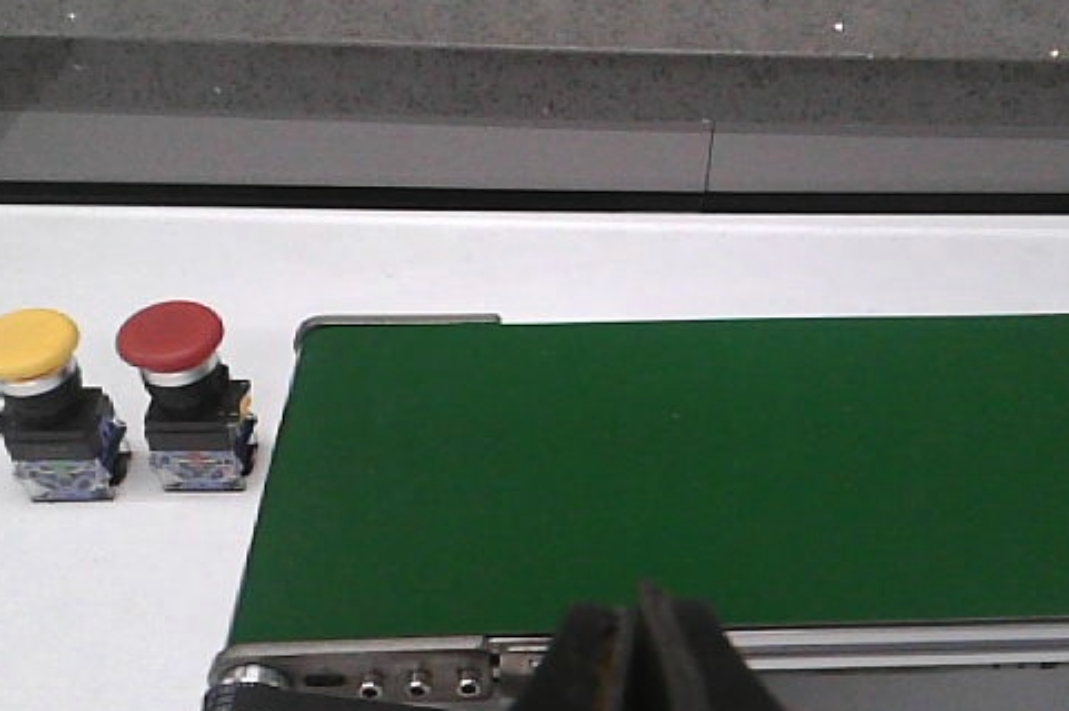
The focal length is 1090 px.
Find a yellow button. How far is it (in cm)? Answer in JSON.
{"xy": [21, 345], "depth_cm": 40.8}
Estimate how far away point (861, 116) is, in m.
0.582
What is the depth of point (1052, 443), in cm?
39.4
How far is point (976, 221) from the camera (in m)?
0.621
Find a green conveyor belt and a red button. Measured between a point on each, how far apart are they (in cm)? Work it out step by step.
Green conveyor belt: at (476, 478), depth ~ 37.3 cm
Red button: at (170, 338), depth ~ 41.5 cm
Gap in the image plane ~ 13.2 cm
Depth gap = 41.5 - 37.3 = 4.2 cm
Total distance = sqrt(gap in the image plane**2 + depth gap**2) = sqrt(13.2**2 + 4.2**2) = 13.9 cm
